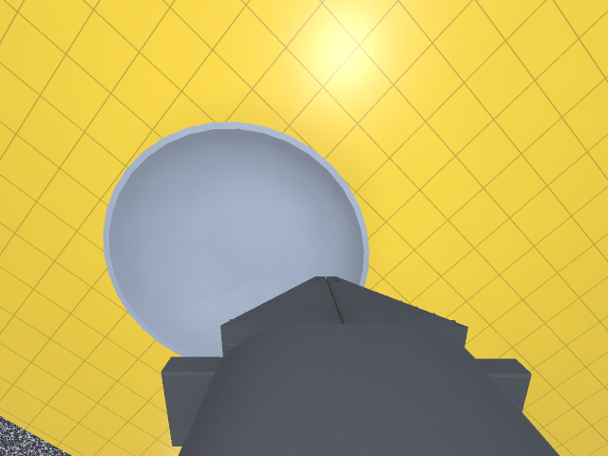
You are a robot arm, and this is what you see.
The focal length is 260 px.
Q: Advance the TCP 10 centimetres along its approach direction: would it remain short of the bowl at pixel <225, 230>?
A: no
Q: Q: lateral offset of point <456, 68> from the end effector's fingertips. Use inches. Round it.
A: I'd say 3 inches right.
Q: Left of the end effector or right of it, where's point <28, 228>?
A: Left, as far as I can tell.
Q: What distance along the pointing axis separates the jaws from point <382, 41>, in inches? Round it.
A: It's 2 inches.
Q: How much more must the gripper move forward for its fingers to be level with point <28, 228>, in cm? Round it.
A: 6 centimetres from the fingertips.
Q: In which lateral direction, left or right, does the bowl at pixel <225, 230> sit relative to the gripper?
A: Pretty sure it's left.
